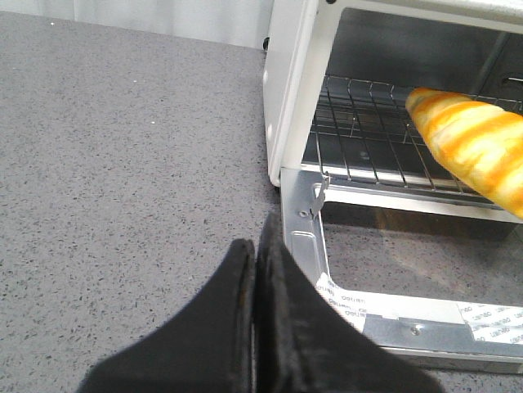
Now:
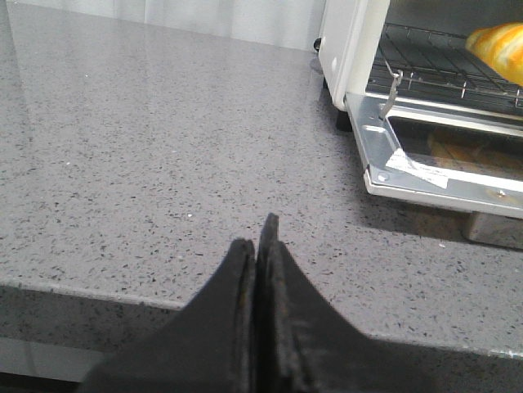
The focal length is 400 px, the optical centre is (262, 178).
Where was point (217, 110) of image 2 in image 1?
[150, 180]
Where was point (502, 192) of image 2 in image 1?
[416, 327]
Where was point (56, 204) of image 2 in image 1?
out of view
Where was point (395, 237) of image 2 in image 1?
hidden
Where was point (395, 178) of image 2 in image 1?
hidden
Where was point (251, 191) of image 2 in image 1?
hidden
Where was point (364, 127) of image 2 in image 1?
[293, 233]
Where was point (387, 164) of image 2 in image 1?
hidden
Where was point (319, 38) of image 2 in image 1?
[267, 38]
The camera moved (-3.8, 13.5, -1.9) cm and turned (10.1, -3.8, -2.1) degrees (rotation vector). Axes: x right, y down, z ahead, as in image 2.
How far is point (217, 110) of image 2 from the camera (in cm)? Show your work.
Match in image 1: (150, 180)
Lens distortion: small
With the camera's turn undone = (150, 180) rotated by (-10.1, 3.8, 2.1) degrees = (175, 247)
Disparity in y = 247 - 110 = 137 px
Pixels from centre = 247 - 178 = 69 px
Depth = (focal length × move down - pixels from centre × move ahead) / disparity = (400 × 13.5 - 69 × (-1.9)) / 137 = (5400 - (-131.1)) / 137 = 5531.1 / 137 = 40.4 cm
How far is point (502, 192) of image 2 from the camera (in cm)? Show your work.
Match in image 1: (416, 327)
Lens distortion: small
With the camera's turn undone = (416, 327) rotated by (-10.1, 3.8, 2.1) degrees = (455, 427)
Disparity in y = 427 - 192 = 235 px
Pixels from centre = 427 - 178 = 249 px
Depth = (focal length × move down - pixels from centre × move ahead) / disparity = (400 × 13.5 - 249 × (-1.9)) / 235 = (5400 - (-473.1)) / 235 = 5873.1 / 235 = 25.0 cm
